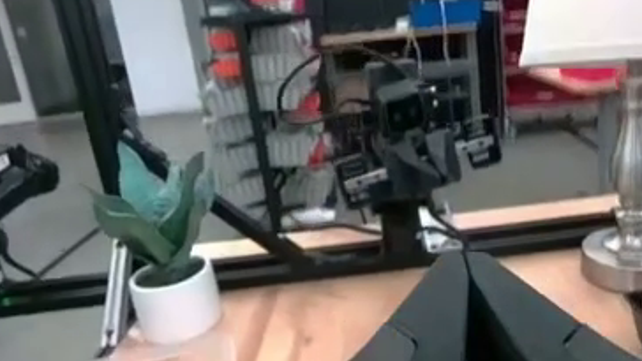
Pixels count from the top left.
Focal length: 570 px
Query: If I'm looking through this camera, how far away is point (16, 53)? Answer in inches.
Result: 198.4
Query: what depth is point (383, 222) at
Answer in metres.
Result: 0.774
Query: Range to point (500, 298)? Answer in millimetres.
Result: 80
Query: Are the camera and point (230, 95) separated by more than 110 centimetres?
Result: Yes
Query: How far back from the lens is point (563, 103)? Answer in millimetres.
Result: 4485
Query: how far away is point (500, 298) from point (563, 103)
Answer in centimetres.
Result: 487.3
